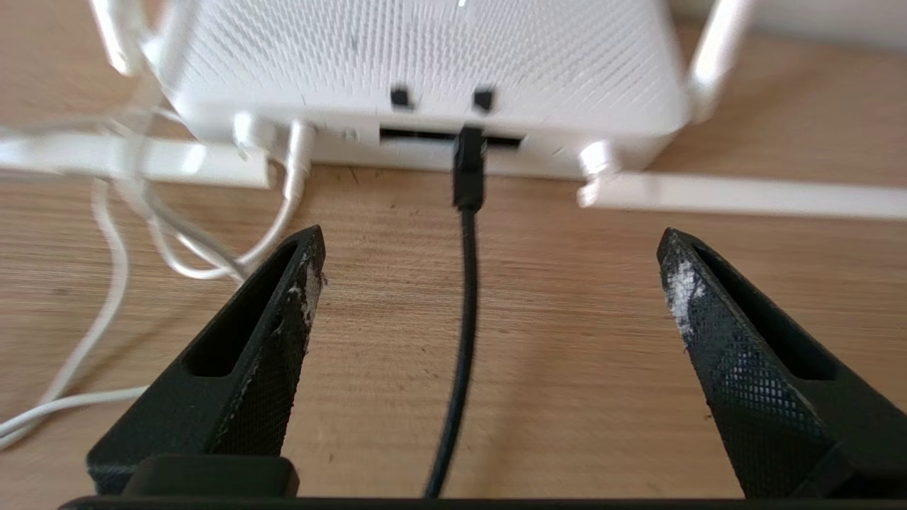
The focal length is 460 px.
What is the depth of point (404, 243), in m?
0.193
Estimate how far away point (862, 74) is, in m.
0.277
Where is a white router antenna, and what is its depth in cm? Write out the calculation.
Location: (710, 86)
Edges: (697, 50), (733, 64)
Span in pixels = sqrt((733 - 697)^2 + (64 - 50)^2) = 39 px
Physical span: about 1.6 cm
Depth = focal length * physical span / span in pixels = 460 * 1.6 / 39 = 18.9 cm
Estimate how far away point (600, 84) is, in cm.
18.9
